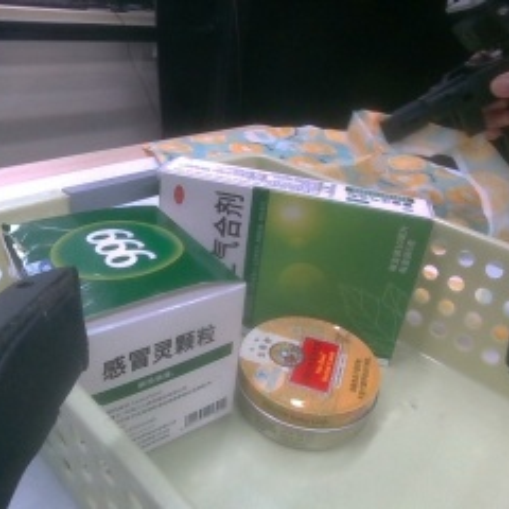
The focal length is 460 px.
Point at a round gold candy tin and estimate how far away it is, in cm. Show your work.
Position in the image: (310, 372)
Edges: (240, 382), (378, 382)
Apparent size = 378 − 240 = 138 px
True size ≈ 6.5 cm
Depth = focal length × true size ÷ apparent size = 460 × 6.5 ÷ 138 = 21.7 cm
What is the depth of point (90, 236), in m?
0.205
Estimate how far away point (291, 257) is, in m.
0.245
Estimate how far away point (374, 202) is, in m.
0.229
